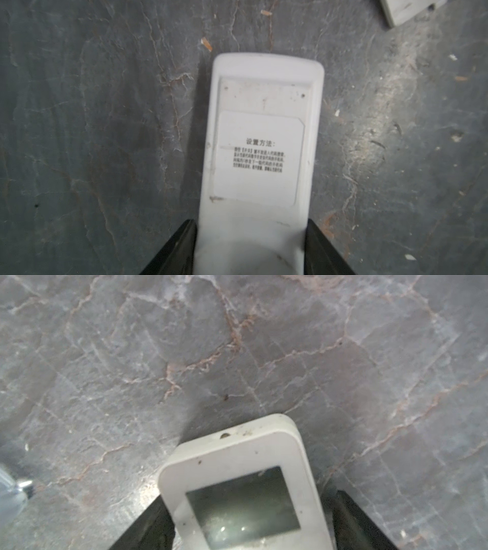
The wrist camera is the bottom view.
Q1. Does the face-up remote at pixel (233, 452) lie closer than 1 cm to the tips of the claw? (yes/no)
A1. no

